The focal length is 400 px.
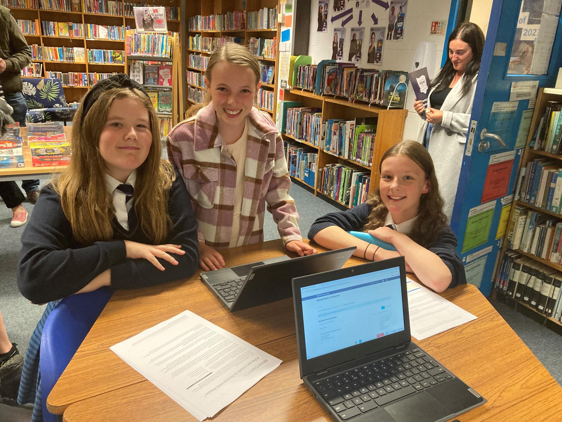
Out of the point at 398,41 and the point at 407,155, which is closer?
the point at 407,155

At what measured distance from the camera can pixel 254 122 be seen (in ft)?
4.96

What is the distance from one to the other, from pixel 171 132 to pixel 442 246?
1.04m

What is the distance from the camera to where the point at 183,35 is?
23.9ft

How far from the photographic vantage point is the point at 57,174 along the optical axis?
126 cm

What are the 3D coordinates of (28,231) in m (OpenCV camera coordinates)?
(-0.68, 0.05, 1.09)

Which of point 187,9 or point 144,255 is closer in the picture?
point 144,255

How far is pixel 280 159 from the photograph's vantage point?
5.23 feet

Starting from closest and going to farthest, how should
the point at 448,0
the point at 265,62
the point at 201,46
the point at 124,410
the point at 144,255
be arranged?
1. the point at 124,410
2. the point at 144,255
3. the point at 448,0
4. the point at 265,62
5. the point at 201,46

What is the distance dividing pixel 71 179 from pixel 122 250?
25cm

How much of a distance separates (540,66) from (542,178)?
0.61 metres

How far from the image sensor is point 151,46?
17.8 feet

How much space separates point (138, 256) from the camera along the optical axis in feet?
3.79

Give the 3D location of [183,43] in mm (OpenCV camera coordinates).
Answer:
(-1786, -3056, 7391)

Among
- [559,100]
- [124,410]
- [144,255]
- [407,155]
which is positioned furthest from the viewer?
[559,100]

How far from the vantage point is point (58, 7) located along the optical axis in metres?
6.16

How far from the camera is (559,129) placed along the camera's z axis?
7.12 ft

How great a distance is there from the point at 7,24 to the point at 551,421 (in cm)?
411

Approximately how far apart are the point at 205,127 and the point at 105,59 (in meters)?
6.19

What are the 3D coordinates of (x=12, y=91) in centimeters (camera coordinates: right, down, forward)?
(-225, -100, 338)

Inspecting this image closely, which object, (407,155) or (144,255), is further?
(407,155)

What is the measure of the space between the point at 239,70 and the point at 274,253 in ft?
2.12

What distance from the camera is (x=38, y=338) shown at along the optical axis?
1.10 metres
